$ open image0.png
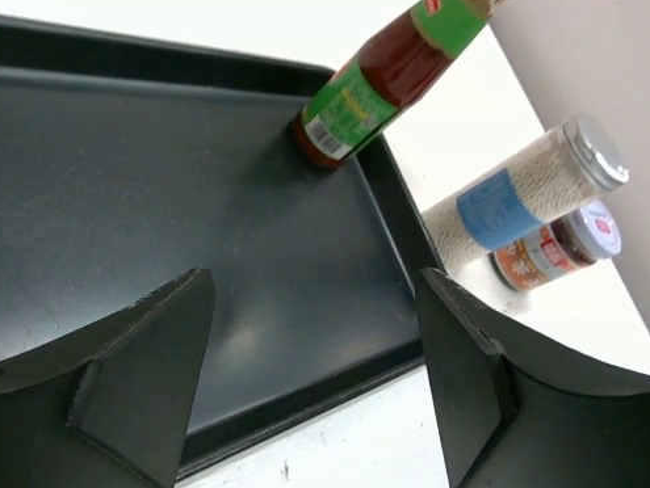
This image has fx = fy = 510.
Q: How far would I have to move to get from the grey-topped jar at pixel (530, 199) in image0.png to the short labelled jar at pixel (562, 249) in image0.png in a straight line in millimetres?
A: ~95 mm
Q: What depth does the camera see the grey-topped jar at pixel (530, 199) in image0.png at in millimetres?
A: ~360 mm
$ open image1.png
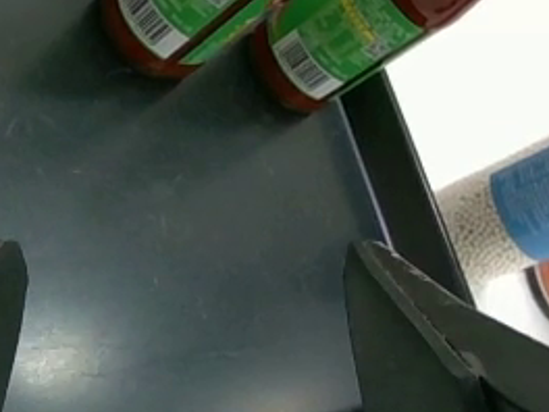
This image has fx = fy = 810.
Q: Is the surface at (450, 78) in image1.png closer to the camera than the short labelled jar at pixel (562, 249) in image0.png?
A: No
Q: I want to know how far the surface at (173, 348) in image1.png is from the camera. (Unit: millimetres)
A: ~299 mm
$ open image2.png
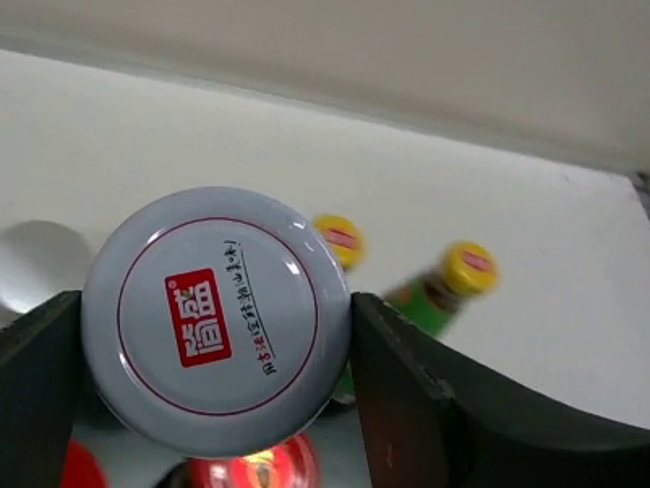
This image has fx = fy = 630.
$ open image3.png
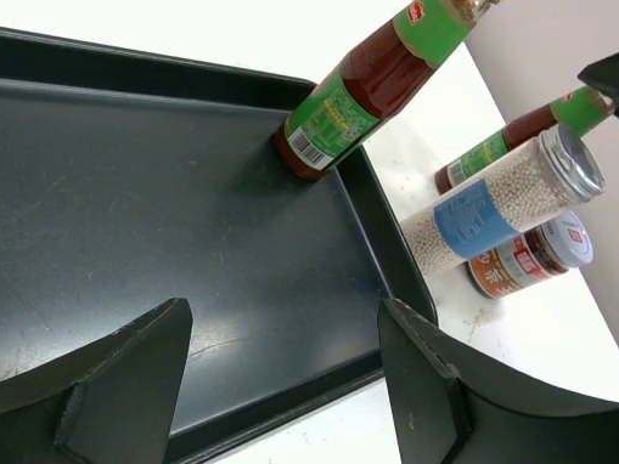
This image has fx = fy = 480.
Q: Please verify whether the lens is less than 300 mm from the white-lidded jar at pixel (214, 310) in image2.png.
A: Yes
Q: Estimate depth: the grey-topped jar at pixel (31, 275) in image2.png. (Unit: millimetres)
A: ~303 mm
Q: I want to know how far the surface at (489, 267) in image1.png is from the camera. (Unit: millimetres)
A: ~435 mm
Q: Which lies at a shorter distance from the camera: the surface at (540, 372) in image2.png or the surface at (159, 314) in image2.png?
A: The surface at (159, 314) in image2.png
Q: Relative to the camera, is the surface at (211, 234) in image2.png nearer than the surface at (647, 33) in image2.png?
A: Yes
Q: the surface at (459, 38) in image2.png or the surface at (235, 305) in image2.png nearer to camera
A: The surface at (235, 305) in image2.png
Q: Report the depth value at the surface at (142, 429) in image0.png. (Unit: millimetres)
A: ~97 mm
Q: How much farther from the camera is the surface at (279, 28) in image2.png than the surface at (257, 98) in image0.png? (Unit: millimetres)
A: 244 mm
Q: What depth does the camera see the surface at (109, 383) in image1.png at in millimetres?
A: ~274 mm
